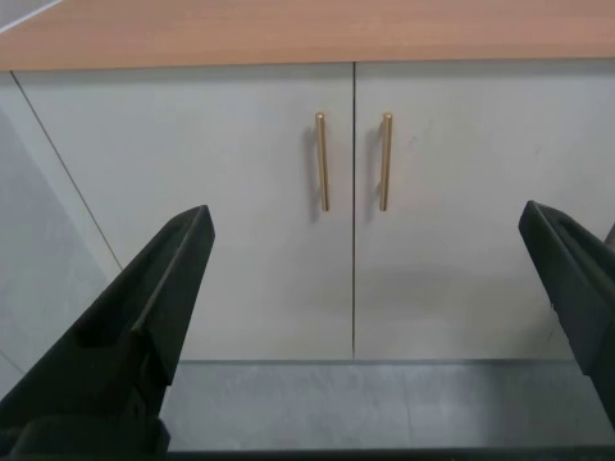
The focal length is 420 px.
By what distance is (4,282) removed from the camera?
53.4 cm

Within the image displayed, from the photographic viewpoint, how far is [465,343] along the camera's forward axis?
83.4 cm

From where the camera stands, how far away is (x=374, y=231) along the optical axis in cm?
63.0

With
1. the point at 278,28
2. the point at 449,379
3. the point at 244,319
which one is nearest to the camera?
the point at 278,28

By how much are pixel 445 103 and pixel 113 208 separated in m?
0.481

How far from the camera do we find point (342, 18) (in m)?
0.478

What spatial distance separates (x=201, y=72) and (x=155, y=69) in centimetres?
5.2

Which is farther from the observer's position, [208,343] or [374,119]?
[208,343]

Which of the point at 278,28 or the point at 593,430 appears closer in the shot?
the point at 278,28

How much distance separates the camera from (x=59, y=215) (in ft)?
2.045

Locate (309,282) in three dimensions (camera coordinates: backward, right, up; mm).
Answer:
(-721, 2, -89)

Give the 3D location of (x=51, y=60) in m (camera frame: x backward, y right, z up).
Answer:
(-0.479, -0.284, 0.189)

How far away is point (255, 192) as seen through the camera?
1.937ft

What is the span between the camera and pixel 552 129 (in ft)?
1.624

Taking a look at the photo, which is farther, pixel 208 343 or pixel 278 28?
pixel 208 343

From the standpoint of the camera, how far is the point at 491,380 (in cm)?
92.9

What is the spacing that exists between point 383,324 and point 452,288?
0.160 meters

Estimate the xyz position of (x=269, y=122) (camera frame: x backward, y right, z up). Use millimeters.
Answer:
(-513, -47, 132)

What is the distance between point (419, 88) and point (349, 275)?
339mm

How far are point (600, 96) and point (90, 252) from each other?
0.756 meters

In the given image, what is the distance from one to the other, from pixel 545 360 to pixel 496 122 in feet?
2.367

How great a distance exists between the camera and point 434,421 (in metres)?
0.881

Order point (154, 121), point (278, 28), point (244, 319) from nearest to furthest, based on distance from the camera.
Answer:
point (278, 28) → point (154, 121) → point (244, 319)
